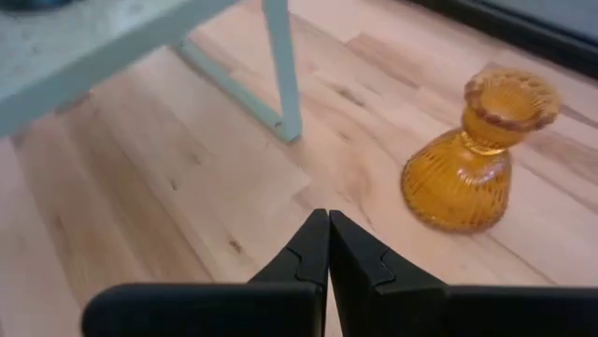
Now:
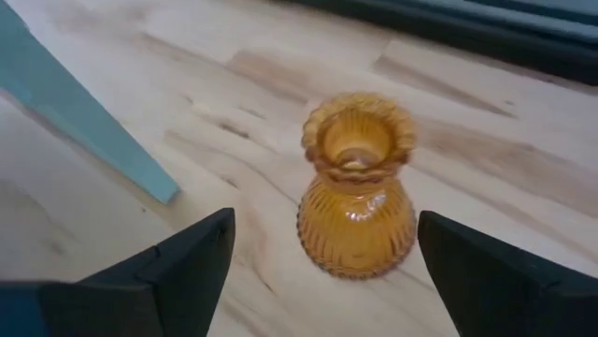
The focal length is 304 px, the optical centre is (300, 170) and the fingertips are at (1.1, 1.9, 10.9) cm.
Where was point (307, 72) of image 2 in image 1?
[421, 63]
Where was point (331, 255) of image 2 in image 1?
[432, 205]
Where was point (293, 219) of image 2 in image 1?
[397, 176]
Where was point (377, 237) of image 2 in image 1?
[479, 196]
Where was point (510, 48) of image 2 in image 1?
out of view
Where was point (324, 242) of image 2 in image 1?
[430, 193]
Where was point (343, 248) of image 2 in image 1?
[442, 201]
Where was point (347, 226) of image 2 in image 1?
[453, 181]
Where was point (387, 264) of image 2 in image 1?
[477, 225]
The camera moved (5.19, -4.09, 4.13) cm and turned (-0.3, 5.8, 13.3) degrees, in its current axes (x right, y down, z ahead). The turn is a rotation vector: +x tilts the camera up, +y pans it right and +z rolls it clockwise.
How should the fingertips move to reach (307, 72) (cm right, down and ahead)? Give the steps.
Match in image 1: (421, 63)
Lens distortion: small
Corrected for the turn = (421, 63) rotated by (0.3, -5.8, -13.3) degrees = (360, 44)
Disparity in x = 360 - 307 = 53 px
Pixels from centre = 360 - 300 = 60 px
Depth = (focal length × move right - pixels from centre × move ahead) / disparity = (304 × 5.19 - 60 × 4.13) / 53 = (1577.76 - 247.8) / 53 = 1329.96 / 53 = 25.1 cm
Right of the camera = (x - centre x) × depth / focal length = (307 - 300) × 25.1 / 304 = 0.6 cm
Down from the camera = (y - centre y) × depth / focal length = (72 - 170) × 25.1 / 304 = -8.1 cm
Offset = (right, down, depth) - fingertips = (0.6, -8.1, 25.1) - (1.1, 1.9, 10.9) = (-0.5, -10.0, 14.2) cm
Between the fingers? no
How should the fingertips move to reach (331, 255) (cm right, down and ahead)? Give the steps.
Match in image 1: (432, 205)
Lens distortion: small
Corrected for the turn = (432, 205) rotated by (0.3, -5.8, -13.3) degrees = (401, 175)
Disparity in y = 175 - 255 = -80 px
Pixels from centre = 175 - 170 = 5 px
Depth = (focal length × move down - pixels from centre × move ahead) / disparity = (304 × (-4.09) - 5 × 4.13) / (-80) = (-1243.36 - 20.65) / (-80) = -1264.01 / (-80) = 15.8 cm
Right of the camera = (x - centre x) × depth / focal length = (331 - 300) × 15.8 / 304 = 1.6 cm
Down from the camera = (y - centre y) × depth / focal length = (255 - 170) × 15.8 / 304 = 4.4 cm
Offset = (right, down, depth) - fingertips = (1.6, 4.4, 15.8) - (1.1, 1.9, 10.9) = (0.5, 2.5, 4.9) cm
Between the fingers? no
